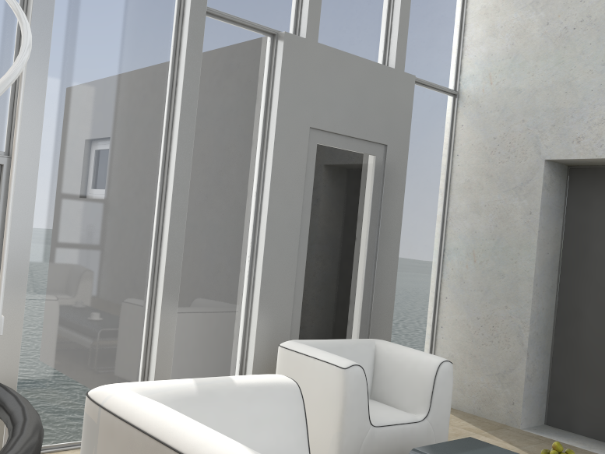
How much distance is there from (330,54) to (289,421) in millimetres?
2883

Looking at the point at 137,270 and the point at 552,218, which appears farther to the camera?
the point at 552,218

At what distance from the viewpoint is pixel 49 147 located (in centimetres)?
383

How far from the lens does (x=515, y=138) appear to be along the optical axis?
554 centimetres

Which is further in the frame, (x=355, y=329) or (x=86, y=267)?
(x=355, y=329)

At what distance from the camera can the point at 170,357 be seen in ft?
13.9

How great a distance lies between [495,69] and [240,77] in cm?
235

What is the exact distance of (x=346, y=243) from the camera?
17.0 ft

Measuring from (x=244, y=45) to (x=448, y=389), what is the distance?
2556 mm

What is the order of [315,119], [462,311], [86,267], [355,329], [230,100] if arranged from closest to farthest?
1. [86,267]
2. [230,100]
3. [315,119]
4. [355,329]
5. [462,311]

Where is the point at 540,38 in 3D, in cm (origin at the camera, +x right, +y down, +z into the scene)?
(189, -150, 544)

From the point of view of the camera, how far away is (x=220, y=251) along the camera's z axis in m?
4.57

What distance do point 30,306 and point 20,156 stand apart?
0.82 m

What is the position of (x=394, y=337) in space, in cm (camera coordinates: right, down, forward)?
(76, 92, 570)

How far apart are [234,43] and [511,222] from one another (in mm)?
2608

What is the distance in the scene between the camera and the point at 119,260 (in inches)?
162

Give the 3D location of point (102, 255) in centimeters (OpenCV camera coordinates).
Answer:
(-117, 17, 406)

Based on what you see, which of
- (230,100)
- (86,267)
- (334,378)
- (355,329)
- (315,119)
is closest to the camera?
(334,378)

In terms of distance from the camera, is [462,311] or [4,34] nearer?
[4,34]

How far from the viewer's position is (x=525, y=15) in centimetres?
557

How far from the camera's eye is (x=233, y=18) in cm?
451

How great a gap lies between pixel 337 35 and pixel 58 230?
251cm

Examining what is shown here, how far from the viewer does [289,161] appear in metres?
4.75
